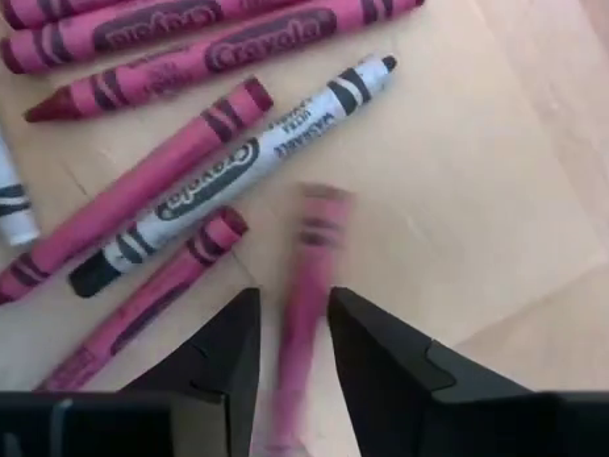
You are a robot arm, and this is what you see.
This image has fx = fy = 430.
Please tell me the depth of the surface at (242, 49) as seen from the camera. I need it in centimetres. 9.0 cm.
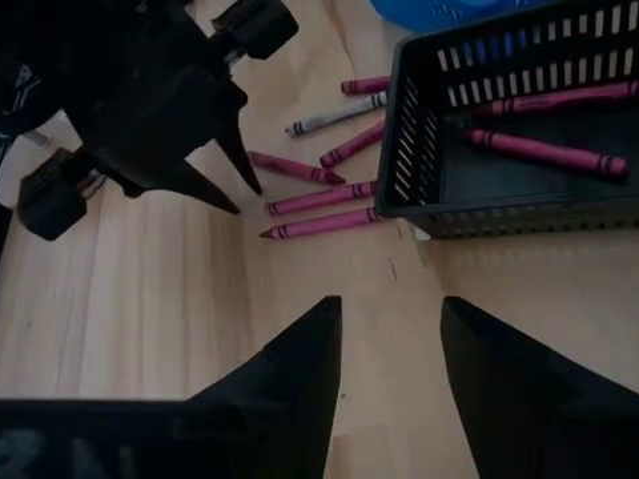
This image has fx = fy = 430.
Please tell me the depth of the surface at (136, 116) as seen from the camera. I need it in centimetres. 18.9 cm.
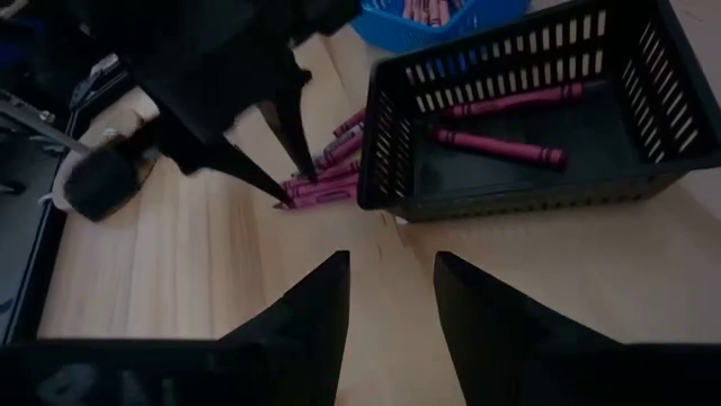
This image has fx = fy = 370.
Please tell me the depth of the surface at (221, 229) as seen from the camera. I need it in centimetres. 31.9 cm.
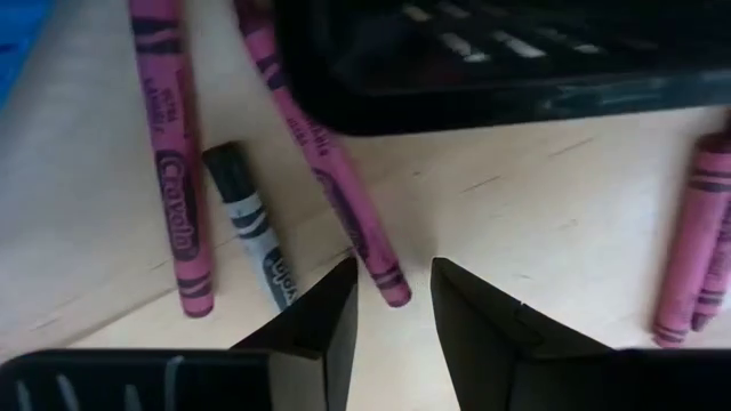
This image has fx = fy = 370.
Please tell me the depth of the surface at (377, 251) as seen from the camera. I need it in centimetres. 10.2 cm.
